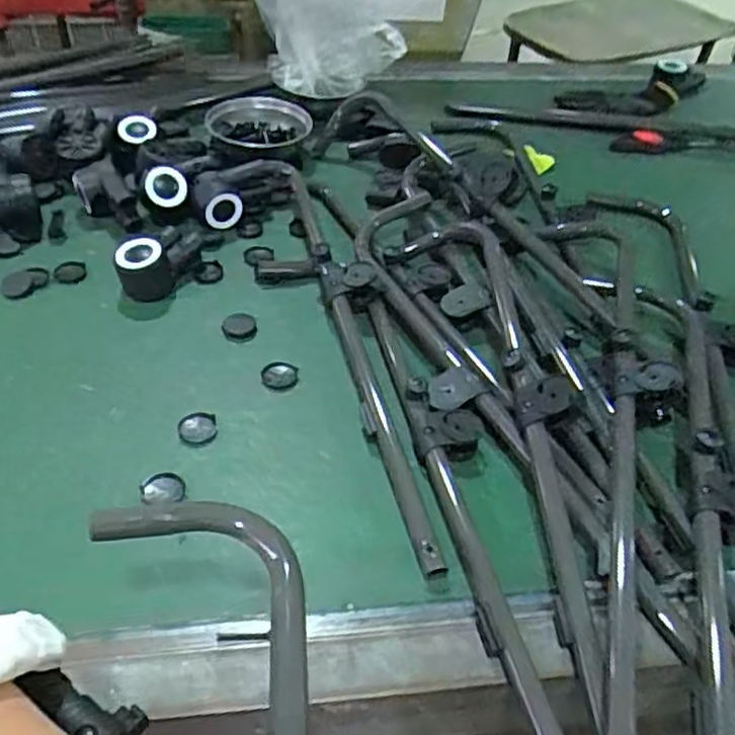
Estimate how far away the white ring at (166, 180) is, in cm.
83.6
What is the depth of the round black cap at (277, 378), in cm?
69.1
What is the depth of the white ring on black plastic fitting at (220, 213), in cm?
85.7
